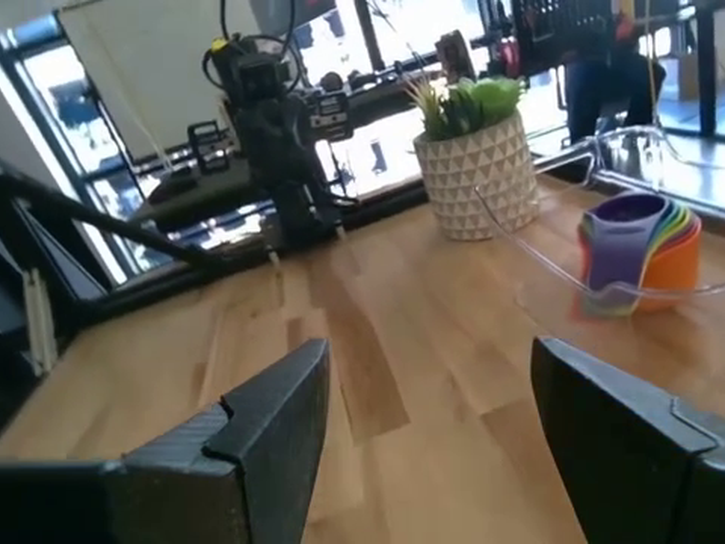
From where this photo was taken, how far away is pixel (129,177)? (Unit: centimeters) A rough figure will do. approx. 343 cm
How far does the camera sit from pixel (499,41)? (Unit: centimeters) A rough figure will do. approx. 273 cm
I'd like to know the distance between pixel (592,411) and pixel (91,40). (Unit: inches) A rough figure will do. approx. 135 in
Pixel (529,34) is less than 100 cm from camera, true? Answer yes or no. no
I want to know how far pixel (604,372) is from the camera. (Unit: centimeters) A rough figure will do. approx. 8 cm
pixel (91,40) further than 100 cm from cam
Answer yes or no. yes
